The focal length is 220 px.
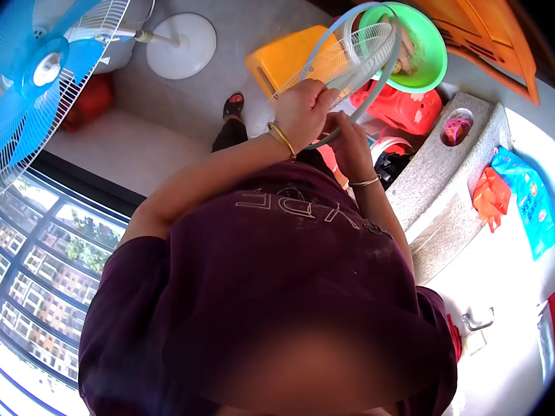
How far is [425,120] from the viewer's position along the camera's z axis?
71.9 cm

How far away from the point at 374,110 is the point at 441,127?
363mm

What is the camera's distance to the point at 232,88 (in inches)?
36.81

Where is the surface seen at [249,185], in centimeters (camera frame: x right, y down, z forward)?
(-3.7, -3.0, 28.4)

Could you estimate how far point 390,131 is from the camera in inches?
36.38

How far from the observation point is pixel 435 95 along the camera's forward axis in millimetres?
638

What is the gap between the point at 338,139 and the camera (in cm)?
37.1

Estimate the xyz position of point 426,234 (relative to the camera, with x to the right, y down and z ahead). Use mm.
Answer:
(791, 133, 927)

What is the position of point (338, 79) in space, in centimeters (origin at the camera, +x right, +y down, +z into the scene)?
(16.6, -33.6, 47.4)

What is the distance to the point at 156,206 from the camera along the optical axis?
251 millimetres

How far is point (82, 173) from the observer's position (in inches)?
18.81

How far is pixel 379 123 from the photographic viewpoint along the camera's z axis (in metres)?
1.081

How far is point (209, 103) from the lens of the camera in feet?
3.141
